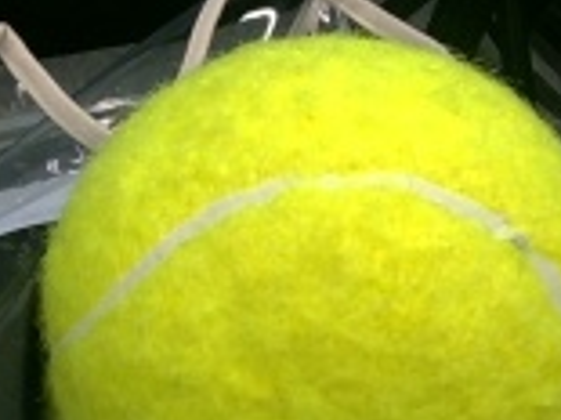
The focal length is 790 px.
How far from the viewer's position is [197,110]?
62 millimetres

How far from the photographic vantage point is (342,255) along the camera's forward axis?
0.053m

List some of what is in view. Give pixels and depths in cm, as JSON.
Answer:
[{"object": "held ball", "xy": [342, 342], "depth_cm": 5.2}]

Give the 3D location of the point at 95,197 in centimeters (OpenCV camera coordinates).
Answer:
(-1.5, -0.1, 6.4)

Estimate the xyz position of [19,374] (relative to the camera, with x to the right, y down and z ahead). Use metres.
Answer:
(-0.024, 0.015, 0.073)

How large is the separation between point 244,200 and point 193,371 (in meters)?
0.012

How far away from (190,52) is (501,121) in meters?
0.271

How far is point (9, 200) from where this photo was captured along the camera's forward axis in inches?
17.39

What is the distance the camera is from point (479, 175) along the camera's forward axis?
0.057 m

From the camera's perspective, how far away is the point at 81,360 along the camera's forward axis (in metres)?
0.062

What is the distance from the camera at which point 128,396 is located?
5.7 centimetres

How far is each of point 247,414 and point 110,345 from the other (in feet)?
0.040

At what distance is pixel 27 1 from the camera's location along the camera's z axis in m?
1.248

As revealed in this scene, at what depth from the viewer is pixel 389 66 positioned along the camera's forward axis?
0.211 ft
